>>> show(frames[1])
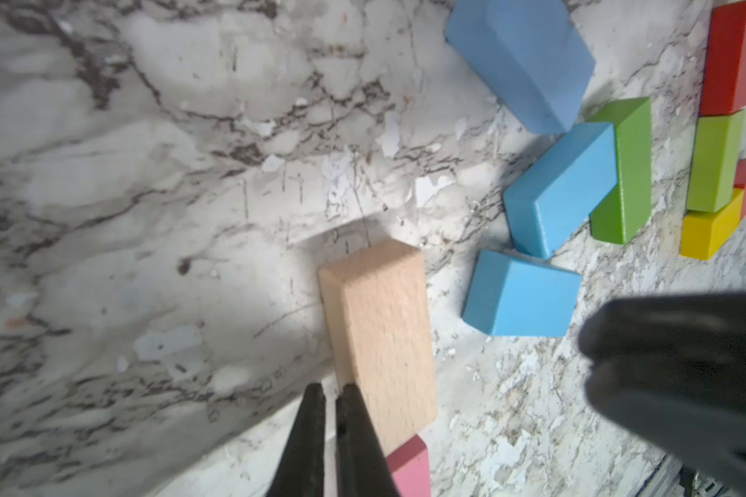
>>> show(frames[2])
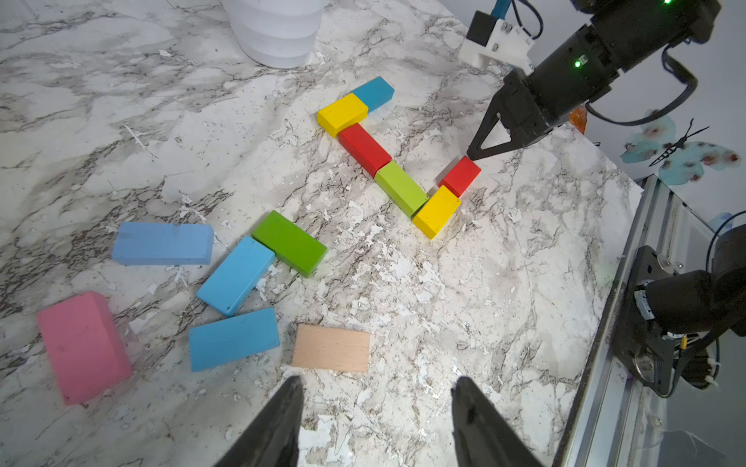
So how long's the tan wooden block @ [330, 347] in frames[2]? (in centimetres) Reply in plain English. The object referred to as the tan wooden block @ [330, 347] in frames[2] is roughly 5.9 cm long.
